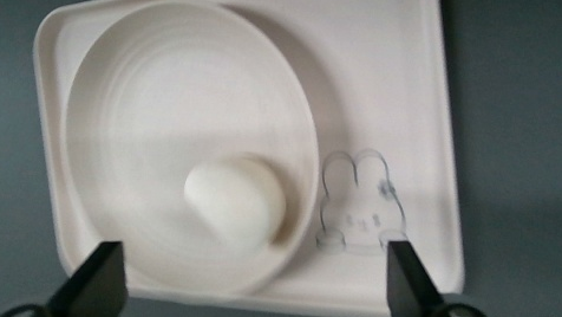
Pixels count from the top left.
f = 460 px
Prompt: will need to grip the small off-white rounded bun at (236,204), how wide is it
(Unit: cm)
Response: 5.3 cm.

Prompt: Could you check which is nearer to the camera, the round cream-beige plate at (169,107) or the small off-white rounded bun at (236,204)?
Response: The small off-white rounded bun.

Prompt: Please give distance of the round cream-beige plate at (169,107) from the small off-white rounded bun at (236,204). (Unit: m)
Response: 0.092 m.

